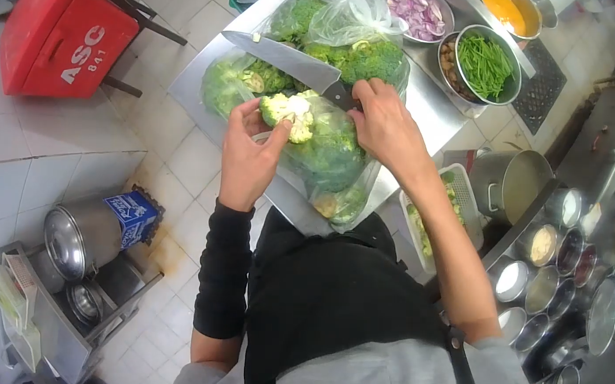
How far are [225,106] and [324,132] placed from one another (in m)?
0.190

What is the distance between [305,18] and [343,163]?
265 mm

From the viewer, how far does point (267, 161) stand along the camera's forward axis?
1.002 ft

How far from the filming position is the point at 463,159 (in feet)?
3.876

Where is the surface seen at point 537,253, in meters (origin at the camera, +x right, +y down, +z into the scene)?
(0.674, 0.157, 0.565)

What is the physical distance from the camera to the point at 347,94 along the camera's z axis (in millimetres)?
410

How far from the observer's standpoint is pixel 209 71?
17.23 inches

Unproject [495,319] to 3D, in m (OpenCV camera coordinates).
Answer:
(0.277, 0.179, 0.294)

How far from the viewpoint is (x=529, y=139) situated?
4.613 feet

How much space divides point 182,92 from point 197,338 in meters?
0.561

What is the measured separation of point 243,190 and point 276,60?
26.8 cm

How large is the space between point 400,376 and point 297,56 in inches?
18.54

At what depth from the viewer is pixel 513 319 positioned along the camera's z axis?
610mm

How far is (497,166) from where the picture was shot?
0.833m

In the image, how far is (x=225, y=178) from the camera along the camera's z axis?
31.7 cm

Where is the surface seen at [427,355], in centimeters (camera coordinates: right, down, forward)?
(11.6, 15.5, 20.6)

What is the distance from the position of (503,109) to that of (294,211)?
1676mm

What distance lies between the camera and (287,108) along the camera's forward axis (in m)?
0.345
